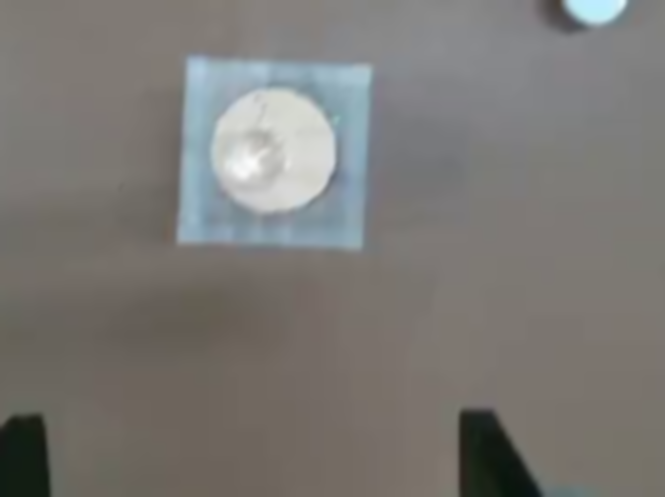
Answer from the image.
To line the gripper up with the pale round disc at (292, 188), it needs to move 4mm right.
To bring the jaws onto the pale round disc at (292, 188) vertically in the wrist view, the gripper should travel 8mm up.
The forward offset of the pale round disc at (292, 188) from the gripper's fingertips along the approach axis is 313mm.
